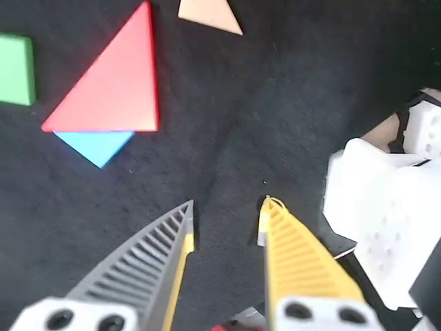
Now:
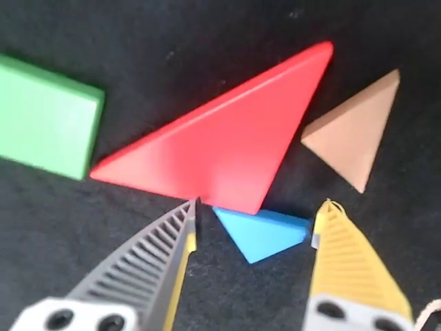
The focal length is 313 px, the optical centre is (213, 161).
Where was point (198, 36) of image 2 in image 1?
out of view
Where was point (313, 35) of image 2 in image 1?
out of view
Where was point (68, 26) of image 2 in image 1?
out of view
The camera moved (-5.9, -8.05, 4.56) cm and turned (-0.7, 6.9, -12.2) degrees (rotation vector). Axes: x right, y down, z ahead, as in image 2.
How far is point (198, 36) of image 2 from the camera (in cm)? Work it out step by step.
Same point in image 1: out of view, so can't triangulate
Depth ≈ 10.8 cm
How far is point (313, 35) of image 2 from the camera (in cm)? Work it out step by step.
Same point in image 1: out of view, so can't triangulate
Depth ≈ 10.7 cm
